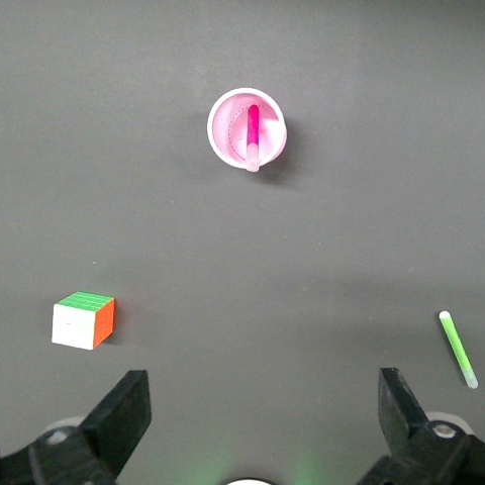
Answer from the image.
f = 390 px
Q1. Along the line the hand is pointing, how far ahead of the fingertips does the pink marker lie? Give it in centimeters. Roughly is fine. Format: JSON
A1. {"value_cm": 36}

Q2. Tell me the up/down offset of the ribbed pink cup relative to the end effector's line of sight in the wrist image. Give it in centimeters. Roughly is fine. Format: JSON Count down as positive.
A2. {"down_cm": -20}

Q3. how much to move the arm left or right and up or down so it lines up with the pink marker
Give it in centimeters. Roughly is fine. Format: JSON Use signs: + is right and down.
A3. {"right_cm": -4, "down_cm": -21}

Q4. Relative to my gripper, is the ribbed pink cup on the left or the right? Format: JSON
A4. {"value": "left"}

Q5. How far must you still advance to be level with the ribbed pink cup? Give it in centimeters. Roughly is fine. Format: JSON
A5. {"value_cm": 36}

